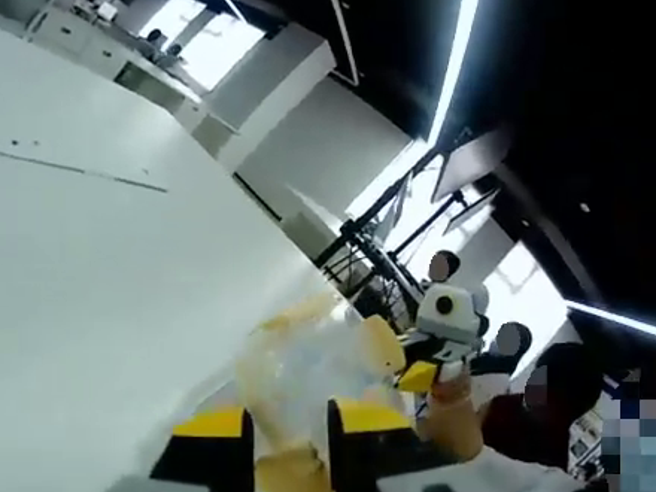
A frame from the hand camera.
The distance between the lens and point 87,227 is twenty-four centimetres.
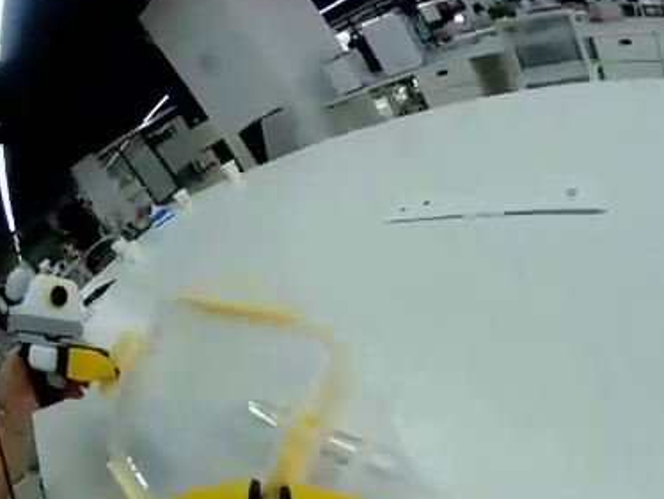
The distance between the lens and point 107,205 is five hundred sixteen centimetres.
